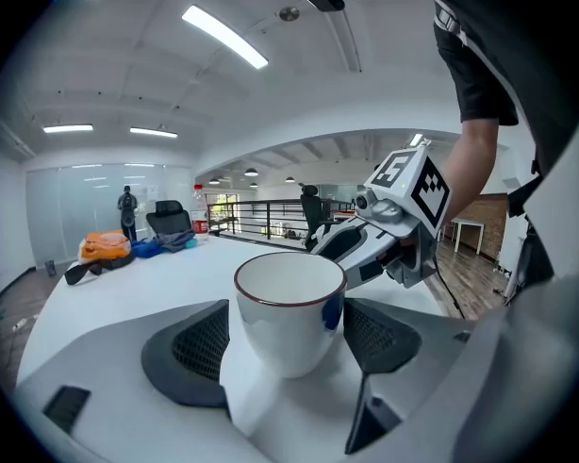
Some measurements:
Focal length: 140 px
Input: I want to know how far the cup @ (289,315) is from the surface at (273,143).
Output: Straight-line distance, the cup @ (289,315) to the surface at (273,143): 3.38 metres.
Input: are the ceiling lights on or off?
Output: they're on
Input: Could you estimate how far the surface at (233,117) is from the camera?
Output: The surface at (233,117) is at a depth of 3.25 metres.
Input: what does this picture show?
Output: a wide-angle view of a gripper around a white cup at a white table in a bright office-like space, with a second gripper next to it.
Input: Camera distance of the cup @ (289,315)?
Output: Measured from the camera, the cup @ (289,315) is 0.06 metres away.
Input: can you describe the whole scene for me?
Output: a white cup with a dark rim sits between the gripper's jaws at a white table, with another gripper carrying black and white markers beside it and a person's arm above. farther along the table there's a pile of orange, blue and dark items and a bottle with a red cap. behind that is a bright room with office chairs, a railing and a glassy wall showing a standing figure.
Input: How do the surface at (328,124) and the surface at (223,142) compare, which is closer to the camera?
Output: Weighing the surface at (328,124) against the surface at (223,142) for camera distance, the nearer is the surface at (328,124).
